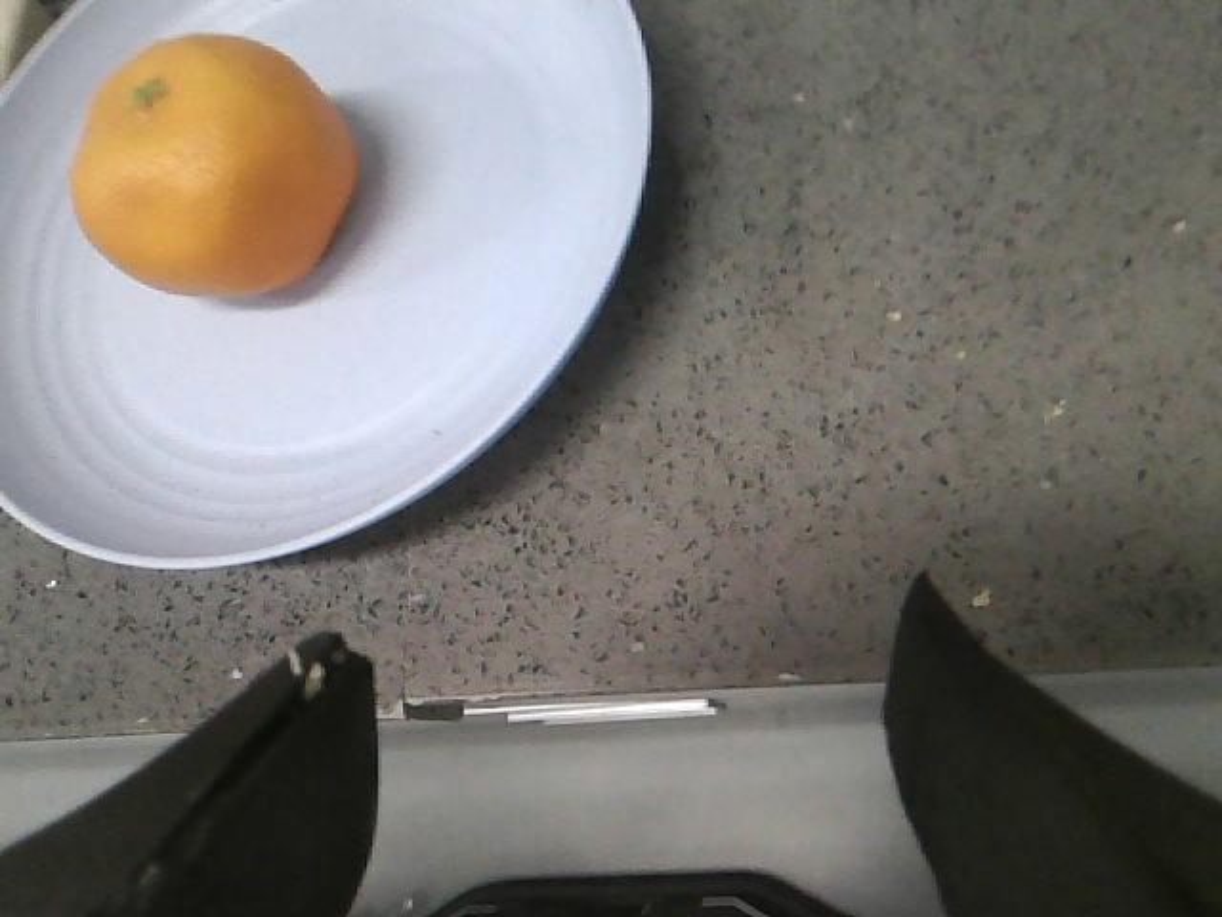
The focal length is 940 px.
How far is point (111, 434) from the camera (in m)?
0.286
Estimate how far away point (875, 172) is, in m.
0.250
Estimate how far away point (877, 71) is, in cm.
26.0
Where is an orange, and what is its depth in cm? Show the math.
Position in the image: (214, 167)
Edge pixels: (177, 291), (255, 41)
Span in the image = √((255 - 177)² + (291 - 41)²) = 262 px
Physical span ≈ 7.0 cm
Distance from the camera = focal length · physical span / span in the image = 940 · 7.0 / 262 = 25.1 cm
